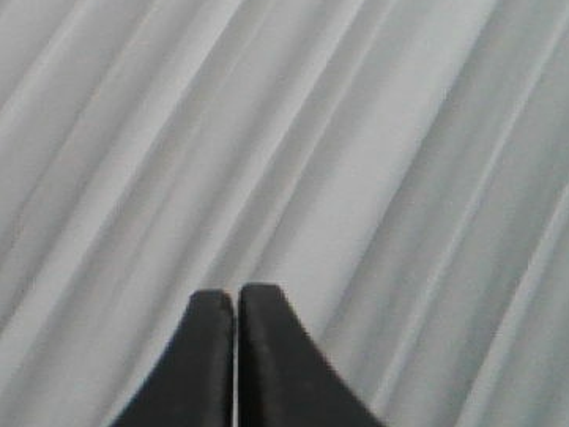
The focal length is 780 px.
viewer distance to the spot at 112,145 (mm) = 822
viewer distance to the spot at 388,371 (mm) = 956
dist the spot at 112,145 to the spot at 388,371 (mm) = 420
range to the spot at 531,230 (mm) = 1036
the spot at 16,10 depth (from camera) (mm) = 795
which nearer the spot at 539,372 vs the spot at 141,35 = spot at 141,35
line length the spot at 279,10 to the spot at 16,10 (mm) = 295
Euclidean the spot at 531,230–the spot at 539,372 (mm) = 183
